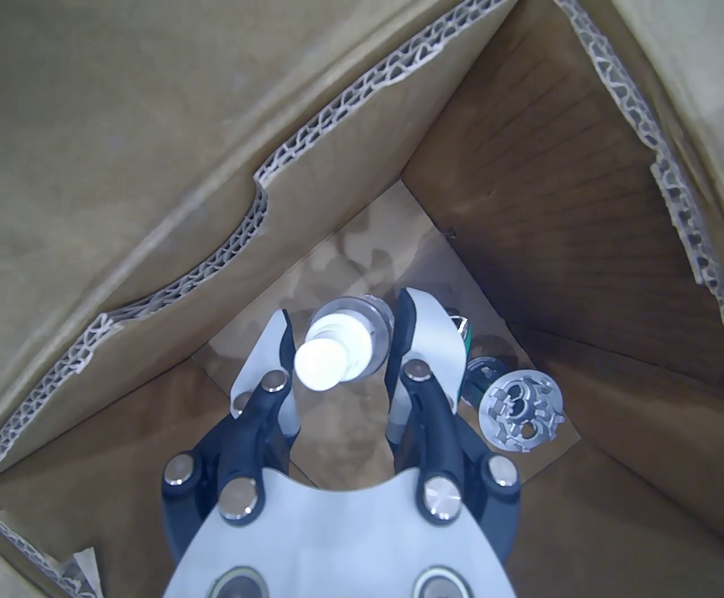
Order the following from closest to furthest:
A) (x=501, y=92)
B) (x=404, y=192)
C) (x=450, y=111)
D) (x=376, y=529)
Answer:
(x=376, y=529), (x=501, y=92), (x=450, y=111), (x=404, y=192)

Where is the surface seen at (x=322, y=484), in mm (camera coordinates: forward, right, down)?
(235, -31, 165)

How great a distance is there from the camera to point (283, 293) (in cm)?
21.4

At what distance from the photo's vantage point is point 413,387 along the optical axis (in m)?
0.083

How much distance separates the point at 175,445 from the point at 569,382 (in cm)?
26.2

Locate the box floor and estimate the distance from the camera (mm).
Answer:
(350, 250), 212 mm

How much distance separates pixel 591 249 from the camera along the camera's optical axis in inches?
4.18

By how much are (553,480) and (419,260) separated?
212mm

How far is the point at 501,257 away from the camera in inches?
6.45

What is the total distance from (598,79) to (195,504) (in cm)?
14.7

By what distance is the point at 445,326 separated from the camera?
10.1cm

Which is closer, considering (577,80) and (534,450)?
(577,80)

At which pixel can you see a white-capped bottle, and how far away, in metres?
[330, 359], 0.089 metres

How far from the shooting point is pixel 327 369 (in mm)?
89

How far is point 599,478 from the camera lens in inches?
7.61

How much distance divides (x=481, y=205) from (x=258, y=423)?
0.146 metres

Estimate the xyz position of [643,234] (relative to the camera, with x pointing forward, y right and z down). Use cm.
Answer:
(8.5, 9.6, -2.0)

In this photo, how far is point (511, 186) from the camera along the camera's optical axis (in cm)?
11.9

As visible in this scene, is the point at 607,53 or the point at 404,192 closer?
the point at 607,53
